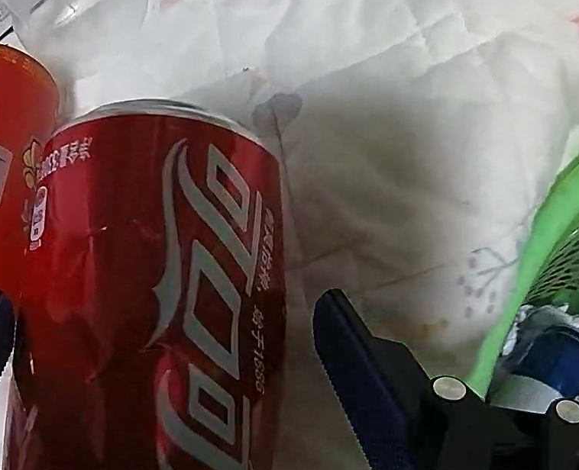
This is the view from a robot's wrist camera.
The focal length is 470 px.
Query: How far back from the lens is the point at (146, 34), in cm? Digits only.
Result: 18.4
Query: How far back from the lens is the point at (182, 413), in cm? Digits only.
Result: 8.2
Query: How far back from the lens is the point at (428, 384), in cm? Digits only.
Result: 9.0
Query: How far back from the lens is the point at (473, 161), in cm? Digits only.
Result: 13.6
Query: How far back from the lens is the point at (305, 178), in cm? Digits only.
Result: 14.9
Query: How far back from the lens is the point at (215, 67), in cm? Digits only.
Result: 16.9
